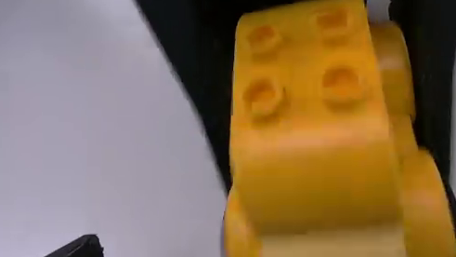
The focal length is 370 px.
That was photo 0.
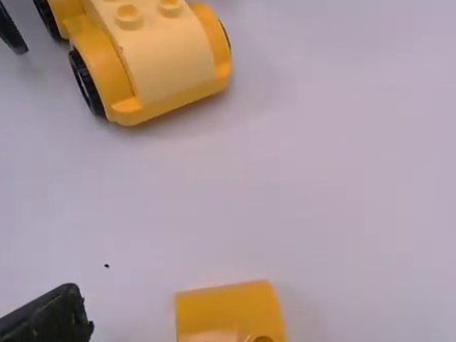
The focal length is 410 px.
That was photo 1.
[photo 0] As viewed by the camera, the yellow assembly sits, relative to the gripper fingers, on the right.
